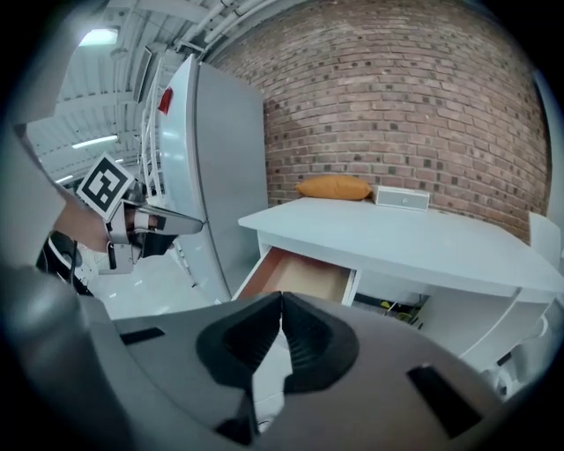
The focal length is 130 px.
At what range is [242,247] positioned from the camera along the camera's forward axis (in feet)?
2.799

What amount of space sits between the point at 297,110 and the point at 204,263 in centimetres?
115.6

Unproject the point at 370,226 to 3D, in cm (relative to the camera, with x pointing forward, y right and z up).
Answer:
(31.9, 23.3, 0.1)

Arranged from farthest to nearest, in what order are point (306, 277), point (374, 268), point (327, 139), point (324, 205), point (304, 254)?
point (327, 139), point (324, 205), point (306, 277), point (304, 254), point (374, 268)

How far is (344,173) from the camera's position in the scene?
0.722 m

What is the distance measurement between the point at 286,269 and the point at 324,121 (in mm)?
848

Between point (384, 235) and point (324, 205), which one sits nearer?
point (384, 235)

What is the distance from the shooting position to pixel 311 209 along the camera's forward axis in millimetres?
502

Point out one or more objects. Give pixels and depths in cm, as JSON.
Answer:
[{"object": "white box", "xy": [402, 199], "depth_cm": 46.8}, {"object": "grey fridge", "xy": [212, 176], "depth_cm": 58.5}, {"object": "open drawer", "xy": [300, 276], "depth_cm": 47.7}, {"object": "orange cushion", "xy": [334, 186], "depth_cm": 62.1}]

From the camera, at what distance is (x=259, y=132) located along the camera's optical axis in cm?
79.7

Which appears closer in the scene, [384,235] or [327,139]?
[384,235]

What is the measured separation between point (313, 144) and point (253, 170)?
0.419 metres

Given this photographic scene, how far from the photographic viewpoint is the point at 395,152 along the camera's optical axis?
53.4 cm

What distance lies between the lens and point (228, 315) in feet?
0.208

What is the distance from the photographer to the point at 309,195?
72.8 centimetres

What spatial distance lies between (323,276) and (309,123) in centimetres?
87.0

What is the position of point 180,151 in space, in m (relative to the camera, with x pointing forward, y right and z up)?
(0.475, -0.468, 0.349)

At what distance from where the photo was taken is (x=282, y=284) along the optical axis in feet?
1.552
